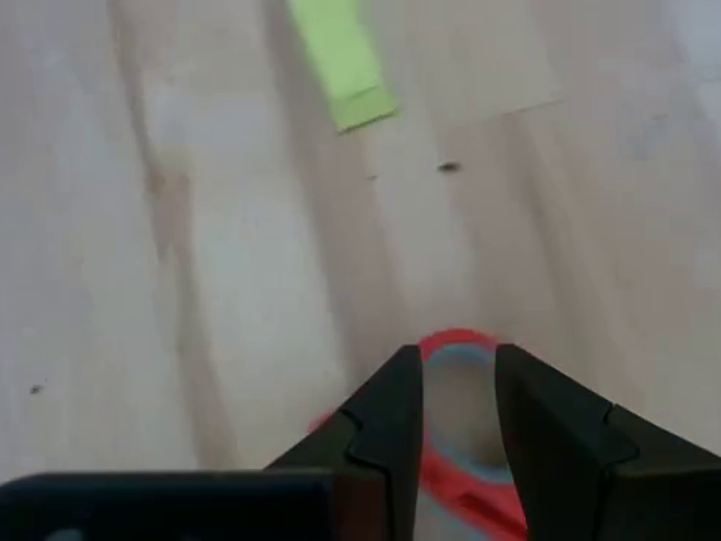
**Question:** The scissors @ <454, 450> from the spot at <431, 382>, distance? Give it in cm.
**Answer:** around 2.0 centimetres

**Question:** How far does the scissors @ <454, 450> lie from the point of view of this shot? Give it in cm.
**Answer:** around 13.3 centimetres

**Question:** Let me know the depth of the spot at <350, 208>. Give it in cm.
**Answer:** around 15.2 centimetres

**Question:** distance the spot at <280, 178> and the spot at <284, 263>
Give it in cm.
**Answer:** around 2.7 centimetres

